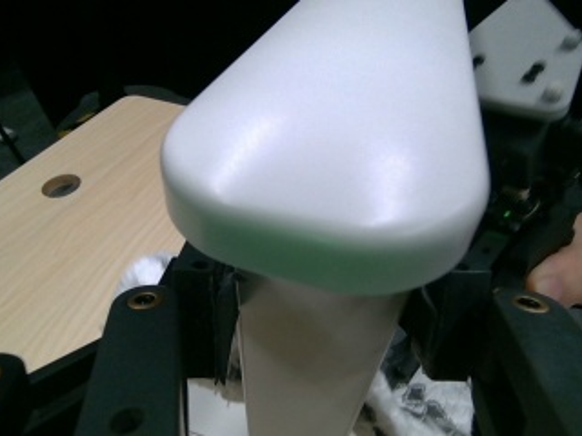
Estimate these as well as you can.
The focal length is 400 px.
Q: distance between pixel (206, 335) and pixel (521, 73) (cm)? Answer in a sentence. Answer: Between pixel (206, 335) and pixel (521, 73), the distance is 14.4 cm.
how far away is pixel (399, 351) from the camera in this shot
(Unit: cm) Answer in a sentence. Answer: The distance from the camera to pixel (399, 351) is 15.7 cm.
What's the z-distance of pixel (521, 73) from the camera (cm)? Answer in a sentence. Answer: Pixel (521, 73) has a depth from the camera of 14.7 cm.
Please report the distance between the lens and pixel (206, 335). (Unit: cm) Answer in a sentence. Answer: The camera depth at pixel (206, 335) is 7.9 cm.
Estimate how far from the lens pixel (40, 311) is. (Unit: cm) Answer in a sentence. Answer: Seen from the camera, pixel (40, 311) lies at a depth of 37.7 cm.
Where along the depth axis is pixel (535, 247), counting from the camera (cm)? Answer in a sentence. Answer: From the viewpoint of this photo, pixel (535, 247) is 15.9 cm away.
